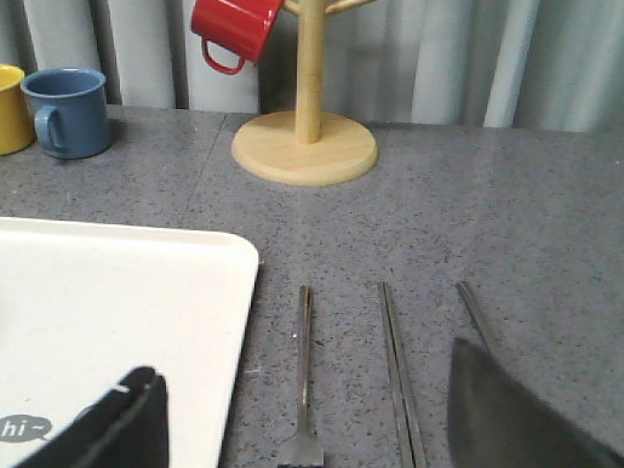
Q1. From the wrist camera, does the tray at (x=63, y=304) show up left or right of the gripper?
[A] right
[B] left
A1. [B] left

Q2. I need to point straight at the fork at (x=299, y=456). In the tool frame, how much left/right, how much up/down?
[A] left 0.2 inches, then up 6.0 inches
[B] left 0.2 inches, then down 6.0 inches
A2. [B] left 0.2 inches, then down 6.0 inches

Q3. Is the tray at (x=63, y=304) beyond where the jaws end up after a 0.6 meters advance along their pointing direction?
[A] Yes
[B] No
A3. [B] No

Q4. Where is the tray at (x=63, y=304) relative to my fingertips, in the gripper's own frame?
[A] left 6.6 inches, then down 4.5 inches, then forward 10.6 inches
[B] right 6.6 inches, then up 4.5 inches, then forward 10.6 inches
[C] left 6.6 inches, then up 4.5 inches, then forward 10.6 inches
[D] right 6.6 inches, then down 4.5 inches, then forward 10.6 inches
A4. [A] left 6.6 inches, then down 4.5 inches, then forward 10.6 inches

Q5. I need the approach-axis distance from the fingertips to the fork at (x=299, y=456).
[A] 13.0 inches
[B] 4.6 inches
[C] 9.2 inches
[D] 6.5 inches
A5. [D] 6.5 inches

